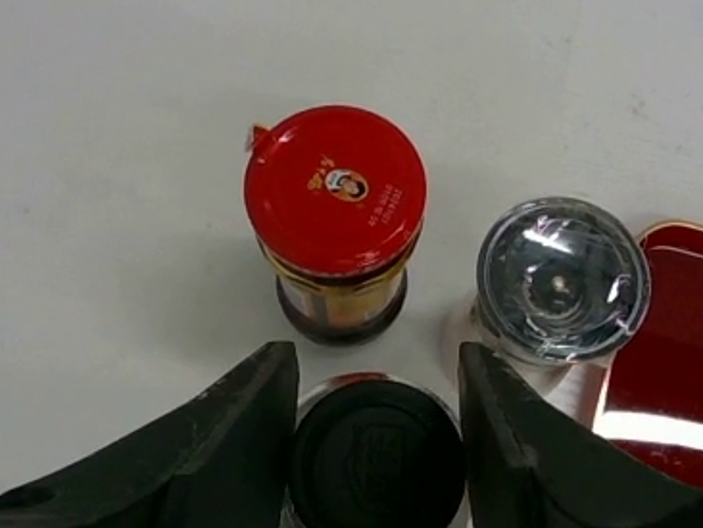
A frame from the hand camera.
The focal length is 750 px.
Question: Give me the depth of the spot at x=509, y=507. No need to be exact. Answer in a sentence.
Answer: The scene depth at the spot at x=509, y=507 is 89 mm.

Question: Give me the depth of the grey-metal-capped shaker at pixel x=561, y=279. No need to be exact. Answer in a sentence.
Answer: The scene depth at the grey-metal-capped shaker at pixel x=561, y=279 is 261 mm.

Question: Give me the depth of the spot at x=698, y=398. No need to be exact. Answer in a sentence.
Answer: The scene depth at the spot at x=698, y=398 is 375 mm.

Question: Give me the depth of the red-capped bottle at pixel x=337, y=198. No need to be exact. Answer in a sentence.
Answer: The scene depth at the red-capped bottle at pixel x=337, y=198 is 267 mm.

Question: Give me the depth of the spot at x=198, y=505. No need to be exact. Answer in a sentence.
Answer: The scene depth at the spot at x=198, y=505 is 85 mm.

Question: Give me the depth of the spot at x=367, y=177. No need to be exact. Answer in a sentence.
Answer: The scene depth at the spot at x=367, y=177 is 270 mm.

